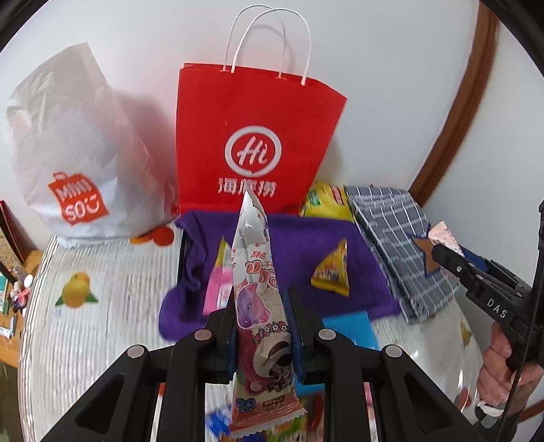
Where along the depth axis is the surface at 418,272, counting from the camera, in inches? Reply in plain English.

The surface at 418,272 appears at a camera distance of 15.7 in.

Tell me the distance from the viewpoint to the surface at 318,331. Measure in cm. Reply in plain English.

From the viewpoint of this photo, the surface at 318,331 is 7.4 cm away.

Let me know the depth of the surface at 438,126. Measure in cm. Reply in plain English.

From the viewpoint of this photo, the surface at 438,126 is 47.7 cm away.

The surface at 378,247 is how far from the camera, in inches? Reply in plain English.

Seen from the camera, the surface at 378,247 lies at a depth of 15.6 in.

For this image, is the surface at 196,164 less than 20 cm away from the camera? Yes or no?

no

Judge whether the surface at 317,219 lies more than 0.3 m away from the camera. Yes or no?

yes

